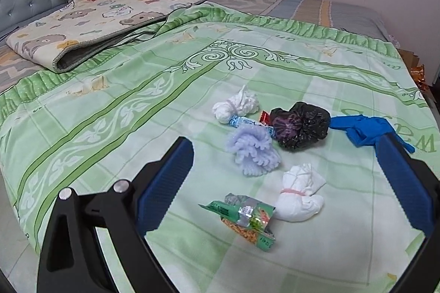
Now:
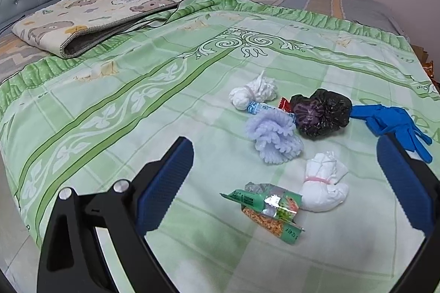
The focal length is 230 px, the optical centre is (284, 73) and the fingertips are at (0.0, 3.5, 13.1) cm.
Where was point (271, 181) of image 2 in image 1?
[249, 193]
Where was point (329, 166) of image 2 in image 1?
[304, 179]
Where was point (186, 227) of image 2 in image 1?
[171, 235]
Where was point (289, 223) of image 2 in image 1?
[262, 232]
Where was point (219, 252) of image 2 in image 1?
[200, 258]
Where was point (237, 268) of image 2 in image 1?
[217, 273]
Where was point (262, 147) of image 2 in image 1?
[241, 161]
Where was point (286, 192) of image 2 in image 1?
[259, 203]
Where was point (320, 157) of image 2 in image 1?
[295, 170]
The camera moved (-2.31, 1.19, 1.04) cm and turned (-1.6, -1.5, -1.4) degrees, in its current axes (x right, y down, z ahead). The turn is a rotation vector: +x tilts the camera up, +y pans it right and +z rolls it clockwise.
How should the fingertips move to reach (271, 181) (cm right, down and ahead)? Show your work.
In image 1: (249, 193)
Lens distortion: too large to triangulate
Estimated depth: about 24.7 cm
Right of the camera: about -1.6 cm
Down from the camera: about 12.6 cm
Offset = (right, down, depth) - fingertips = (-1.6, 12.6, 24.7) - (0.0, 3.5, 13.1) = (-1.6, 9.1, 11.6) cm
Between the fingers? no
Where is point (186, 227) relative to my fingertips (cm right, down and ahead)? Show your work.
In image 1: (171, 235)
Lens distortion: too large to triangulate
Estimated depth: about 17.1 cm
Right of the camera: about -9.6 cm
Down from the camera: about 15.1 cm
Offset = (right, down, depth) - fingertips = (-9.6, 15.1, 17.1) - (0.0, 3.5, 13.1) = (-9.6, 11.6, 4.0) cm
Between the fingers? no
